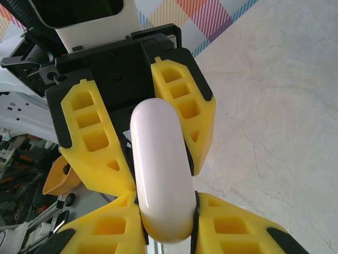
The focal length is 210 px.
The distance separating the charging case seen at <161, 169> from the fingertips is 27 mm.
